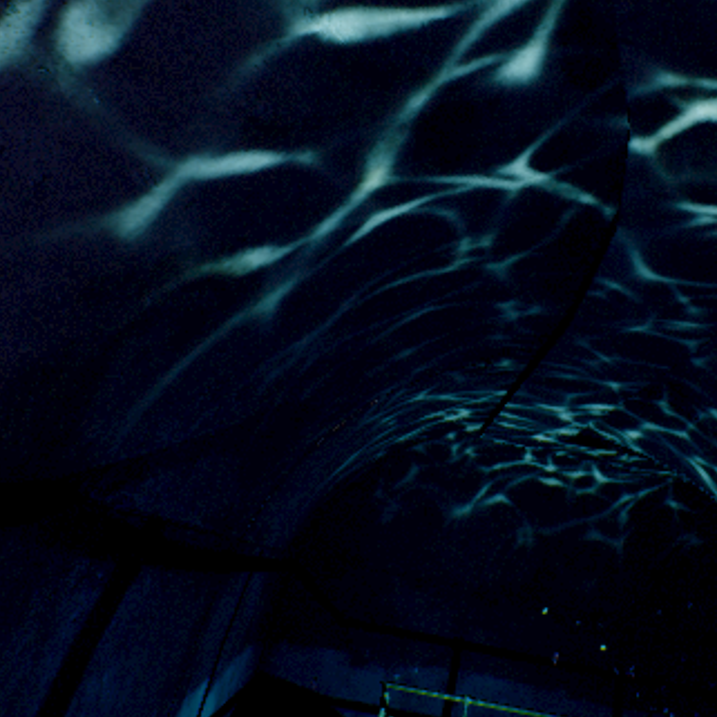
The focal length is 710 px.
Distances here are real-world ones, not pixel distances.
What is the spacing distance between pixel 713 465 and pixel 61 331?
5.26 meters

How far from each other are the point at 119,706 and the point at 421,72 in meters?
3.26

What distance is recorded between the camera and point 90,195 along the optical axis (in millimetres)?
2114

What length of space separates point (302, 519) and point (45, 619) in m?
5.06

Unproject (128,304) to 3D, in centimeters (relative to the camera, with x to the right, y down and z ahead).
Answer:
(-70, -19, 240)

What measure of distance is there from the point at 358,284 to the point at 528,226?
0.83 metres

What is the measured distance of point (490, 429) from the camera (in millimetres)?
7788

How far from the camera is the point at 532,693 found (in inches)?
371

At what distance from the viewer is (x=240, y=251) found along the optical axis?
2528 millimetres

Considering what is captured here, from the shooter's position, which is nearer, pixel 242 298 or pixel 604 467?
pixel 242 298

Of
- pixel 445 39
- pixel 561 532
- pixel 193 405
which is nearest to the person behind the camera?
pixel 445 39

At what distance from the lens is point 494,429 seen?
7.74m

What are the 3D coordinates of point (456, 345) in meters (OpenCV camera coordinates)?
(0.68, -0.11, 4.89)

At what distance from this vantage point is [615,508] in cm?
903

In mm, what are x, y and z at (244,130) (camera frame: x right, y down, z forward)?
(-337, -693, 2154)

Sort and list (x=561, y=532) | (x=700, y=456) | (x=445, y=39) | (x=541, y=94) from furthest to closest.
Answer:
(x=561, y=532), (x=700, y=456), (x=541, y=94), (x=445, y=39)

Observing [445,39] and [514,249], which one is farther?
[514,249]

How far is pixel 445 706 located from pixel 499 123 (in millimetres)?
8585

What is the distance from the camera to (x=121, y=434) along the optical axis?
2.76 m

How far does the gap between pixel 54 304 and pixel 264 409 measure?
1647 millimetres

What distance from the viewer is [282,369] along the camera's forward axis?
11.6 ft

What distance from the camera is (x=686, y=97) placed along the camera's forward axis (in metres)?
2.08

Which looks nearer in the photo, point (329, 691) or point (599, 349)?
point (599, 349)
